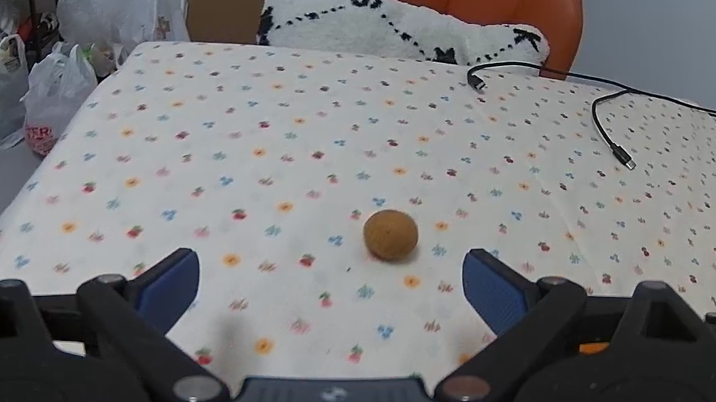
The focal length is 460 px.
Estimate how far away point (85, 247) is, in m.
0.201
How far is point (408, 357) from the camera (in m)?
0.184
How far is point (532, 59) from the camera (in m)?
0.686
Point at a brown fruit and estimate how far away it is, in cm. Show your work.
Location: (391, 234)
Edges: (363, 236), (418, 236)
Size in pixels = 418 − 363 = 55 px
Actual size ≈ 2.8 cm
Distance = focal length × actual size / size in pixels = 460 × 2.8 / 55 = 23.4 cm
